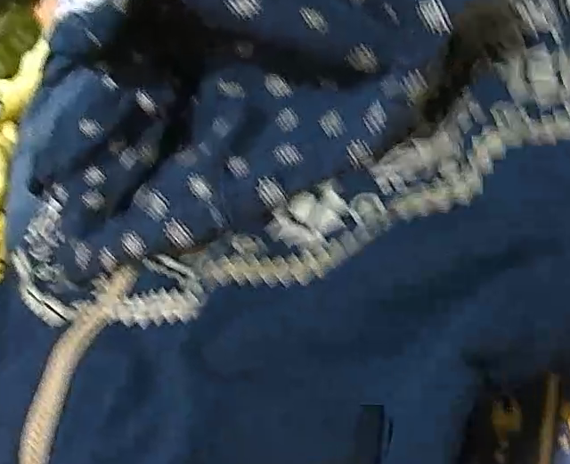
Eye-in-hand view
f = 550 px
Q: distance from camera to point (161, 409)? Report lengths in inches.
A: 6.5 in
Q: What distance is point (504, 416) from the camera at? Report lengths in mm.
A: 114 mm
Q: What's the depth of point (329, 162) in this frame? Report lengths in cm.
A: 19.9 cm
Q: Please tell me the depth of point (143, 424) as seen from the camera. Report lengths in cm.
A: 16.4 cm
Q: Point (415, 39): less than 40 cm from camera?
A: yes
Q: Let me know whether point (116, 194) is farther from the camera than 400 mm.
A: no
